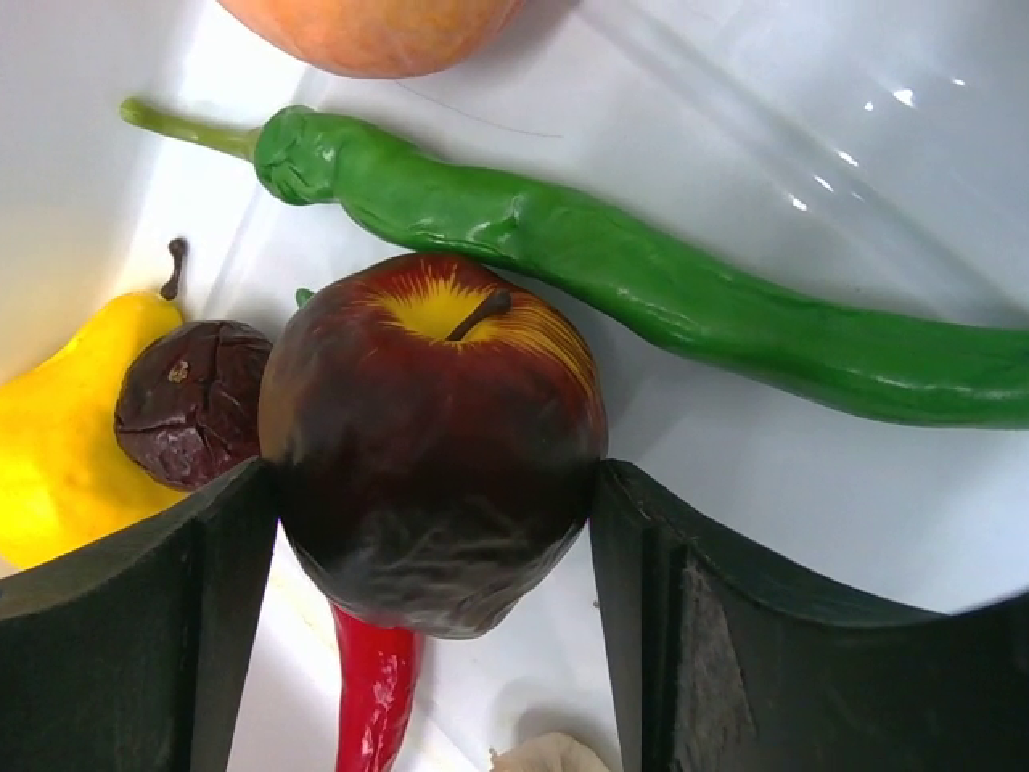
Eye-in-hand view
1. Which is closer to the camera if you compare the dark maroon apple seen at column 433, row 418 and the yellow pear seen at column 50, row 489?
dark maroon apple
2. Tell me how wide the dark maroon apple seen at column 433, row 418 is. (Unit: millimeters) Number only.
66
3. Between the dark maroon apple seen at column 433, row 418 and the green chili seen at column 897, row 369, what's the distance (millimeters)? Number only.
81
